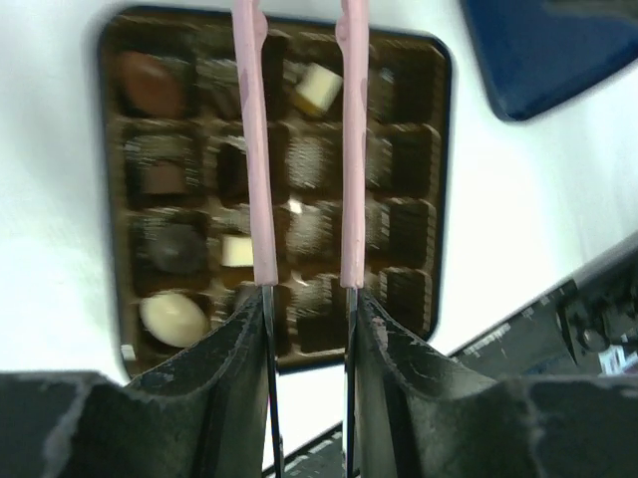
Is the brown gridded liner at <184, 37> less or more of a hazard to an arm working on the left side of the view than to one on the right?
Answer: more
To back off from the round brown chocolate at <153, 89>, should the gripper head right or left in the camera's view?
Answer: right
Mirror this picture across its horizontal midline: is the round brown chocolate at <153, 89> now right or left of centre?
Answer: left
